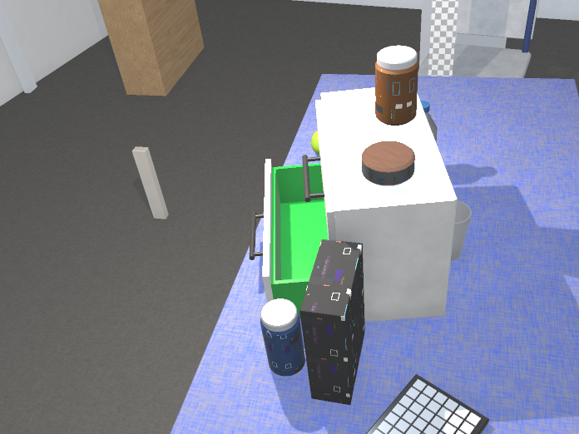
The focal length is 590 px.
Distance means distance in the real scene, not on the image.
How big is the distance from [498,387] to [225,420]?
442mm

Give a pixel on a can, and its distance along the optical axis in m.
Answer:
(388,163), 0.927 m

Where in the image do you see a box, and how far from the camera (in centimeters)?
(334, 320), 81.9 centimeters

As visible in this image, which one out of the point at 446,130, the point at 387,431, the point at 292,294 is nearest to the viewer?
the point at 387,431

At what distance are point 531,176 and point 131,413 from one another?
145.4cm

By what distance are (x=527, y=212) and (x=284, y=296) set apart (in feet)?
1.89

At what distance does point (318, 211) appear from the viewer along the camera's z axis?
1.31 metres

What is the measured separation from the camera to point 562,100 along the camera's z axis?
62.08 inches

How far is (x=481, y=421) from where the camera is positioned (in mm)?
893

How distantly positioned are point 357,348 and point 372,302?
103mm

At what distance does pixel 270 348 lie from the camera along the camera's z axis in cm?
95.8

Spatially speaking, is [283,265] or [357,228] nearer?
[357,228]

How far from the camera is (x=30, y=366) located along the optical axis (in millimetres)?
2159

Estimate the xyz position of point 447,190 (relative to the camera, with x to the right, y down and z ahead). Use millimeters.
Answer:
(246, -41, 915)

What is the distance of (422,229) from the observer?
932 millimetres

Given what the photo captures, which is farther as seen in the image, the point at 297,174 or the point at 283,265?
the point at 297,174

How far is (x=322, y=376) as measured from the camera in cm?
91.6

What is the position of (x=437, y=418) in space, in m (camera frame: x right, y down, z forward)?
(0.226, 0.307, 0.899)

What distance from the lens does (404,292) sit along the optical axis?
1.03 meters

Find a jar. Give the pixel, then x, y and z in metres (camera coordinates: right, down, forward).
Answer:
[283, 337], at (-0.010, 0.190, 0.930)
